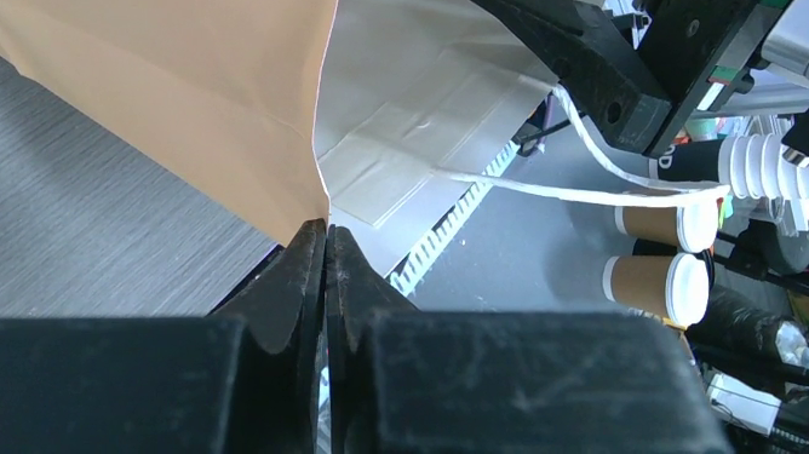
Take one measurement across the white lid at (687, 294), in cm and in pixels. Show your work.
Physical size ≈ 8.8 cm
Opposite edges: (687, 254), (687, 325)
Size in pixels = 325 - 254 = 71 px
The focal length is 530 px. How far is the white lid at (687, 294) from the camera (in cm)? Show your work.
Distance = focal length × physical size / size in pixels = 530 × 8.8 / 71 = 65.7 cm
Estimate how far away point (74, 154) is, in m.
0.32
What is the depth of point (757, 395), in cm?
259.4
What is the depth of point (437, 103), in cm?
24.3
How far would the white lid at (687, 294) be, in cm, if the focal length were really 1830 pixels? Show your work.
Distance = focal length × physical size / size in pixels = 1830 × 8.8 / 71 = 226.8 cm
